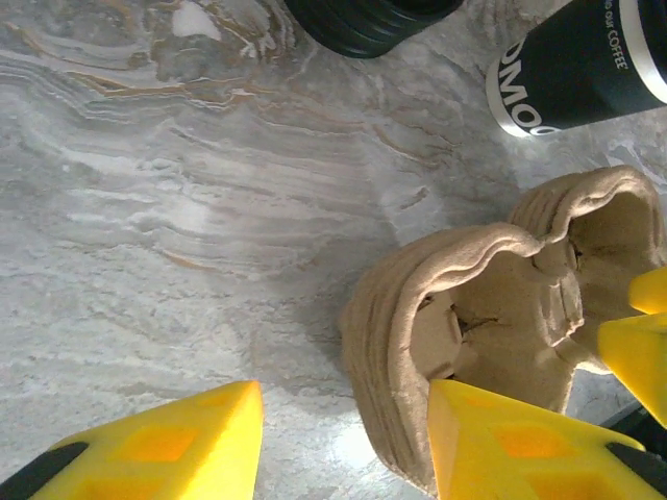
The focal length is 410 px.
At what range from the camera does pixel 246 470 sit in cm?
8.1

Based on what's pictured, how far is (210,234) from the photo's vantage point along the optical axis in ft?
0.620

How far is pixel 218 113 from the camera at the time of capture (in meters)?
0.194

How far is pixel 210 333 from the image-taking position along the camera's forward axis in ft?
0.611

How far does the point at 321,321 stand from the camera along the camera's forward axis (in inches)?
8.42

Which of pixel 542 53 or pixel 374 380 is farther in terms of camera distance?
pixel 542 53

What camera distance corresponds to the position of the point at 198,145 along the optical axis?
0.620 feet

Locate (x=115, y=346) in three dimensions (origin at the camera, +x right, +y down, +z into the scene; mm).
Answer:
(-92, 40, 168)

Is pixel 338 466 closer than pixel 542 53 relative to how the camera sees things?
Yes

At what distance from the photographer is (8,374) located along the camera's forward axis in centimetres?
15.1

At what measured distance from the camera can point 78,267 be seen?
0.536 feet

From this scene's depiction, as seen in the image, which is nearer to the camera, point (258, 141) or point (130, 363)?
point (130, 363)

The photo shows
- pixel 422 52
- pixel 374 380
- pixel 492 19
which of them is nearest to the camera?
pixel 374 380

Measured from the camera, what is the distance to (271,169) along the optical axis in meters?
0.205

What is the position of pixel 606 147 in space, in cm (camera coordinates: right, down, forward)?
(23.5, -9.1, 35.5)

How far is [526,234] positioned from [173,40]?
18.5cm

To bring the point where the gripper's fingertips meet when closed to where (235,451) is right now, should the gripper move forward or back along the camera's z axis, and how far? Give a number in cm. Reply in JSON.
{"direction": "back", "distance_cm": 2.1}

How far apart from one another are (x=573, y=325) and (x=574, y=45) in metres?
0.151

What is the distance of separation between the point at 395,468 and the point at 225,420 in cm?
10.9

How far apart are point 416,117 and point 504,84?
0.069 meters

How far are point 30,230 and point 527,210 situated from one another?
232 millimetres

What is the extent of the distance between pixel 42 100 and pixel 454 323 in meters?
0.211

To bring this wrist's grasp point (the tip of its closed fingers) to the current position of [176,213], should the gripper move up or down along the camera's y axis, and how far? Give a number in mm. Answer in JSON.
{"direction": "up", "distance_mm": 52}

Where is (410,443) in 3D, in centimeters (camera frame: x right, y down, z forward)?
(2.6, 6.9, 14.6)

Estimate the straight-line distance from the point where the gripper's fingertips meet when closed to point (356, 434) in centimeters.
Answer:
14.3

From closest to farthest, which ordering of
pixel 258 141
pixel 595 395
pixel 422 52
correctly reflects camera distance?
pixel 258 141 → pixel 422 52 → pixel 595 395

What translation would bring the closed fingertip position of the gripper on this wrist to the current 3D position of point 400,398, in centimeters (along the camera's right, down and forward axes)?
(2.1, 1.7, 5.1)
